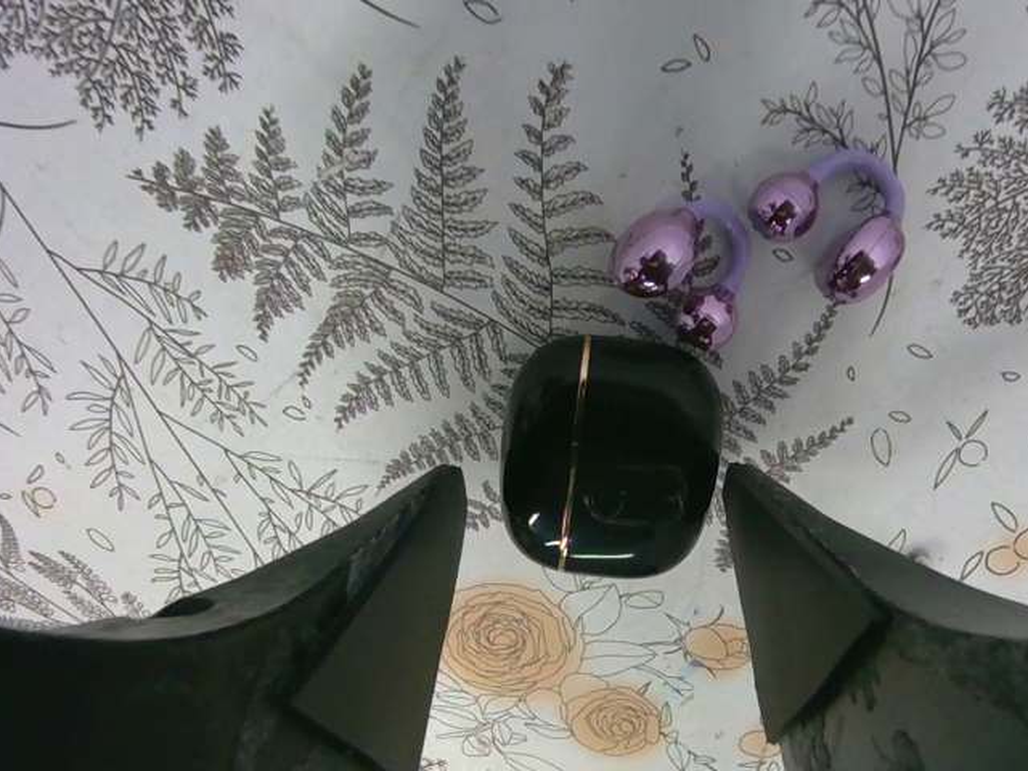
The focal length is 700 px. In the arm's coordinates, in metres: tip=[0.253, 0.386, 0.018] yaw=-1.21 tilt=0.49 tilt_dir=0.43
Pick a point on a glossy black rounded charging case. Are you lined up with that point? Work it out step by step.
Glossy black rounded charging case: at (612, 437)
Where the gripper would land: (593, 478)
Offset right in the image: about 0.004 m
Offset up in the image: about 0.016 m
Image right, in the arm's axes = (cos(yaw), sin(yaw)) = (cos(-1.21), sin(-1.21)) = (0.353, -0.936)
Image up, in the arm's axes = (-sin(yaw), cos(yaw)) = (0.936, 0.353)
Move = offset right * image right + offset up * image up = 0.004 * (0.353, -0.936) + 0.016 * (0.936, 0.353) = (0.016, 0.002) m
Goal = tip + move = (0.253, 0.386) + (0.016, 0.002) = (0.269, 0.388) m
Distance to move = sqrt(0.016^2 + 0.002^2) = 0.016 m
Lined up (within 0.02 m)? 0.016 < 0.02, so yes
